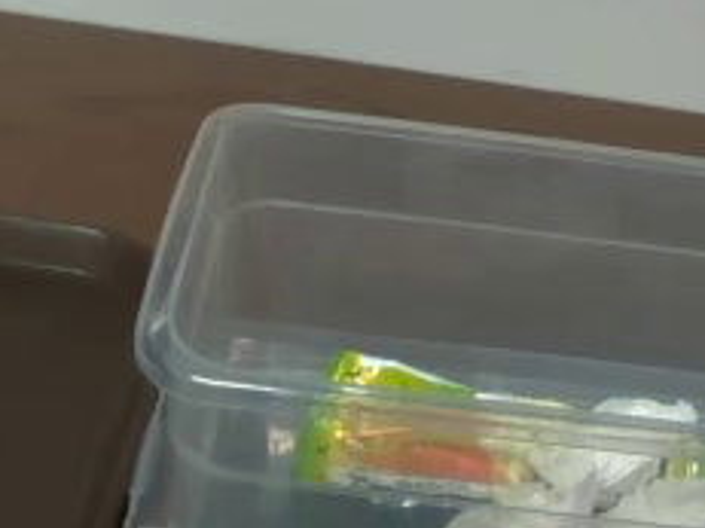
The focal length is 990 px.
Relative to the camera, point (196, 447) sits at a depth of 229 millimetres.
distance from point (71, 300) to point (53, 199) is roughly 79 millimetres
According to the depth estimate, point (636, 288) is 349 millimetres from the camera.
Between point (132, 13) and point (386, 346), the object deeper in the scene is point (132, 13).
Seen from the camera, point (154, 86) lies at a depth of 544 millimetres.
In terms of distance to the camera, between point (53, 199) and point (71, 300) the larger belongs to point (53, 199).
